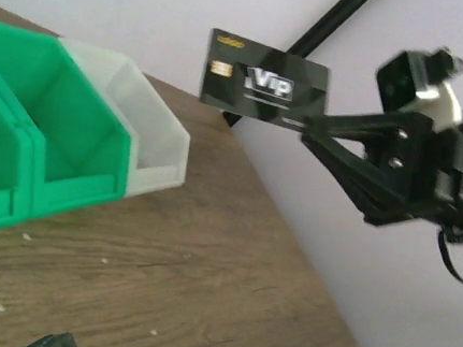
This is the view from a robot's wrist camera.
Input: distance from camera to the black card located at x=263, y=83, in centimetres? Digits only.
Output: 26.4
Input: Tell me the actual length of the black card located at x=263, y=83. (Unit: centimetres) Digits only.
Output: 8.1
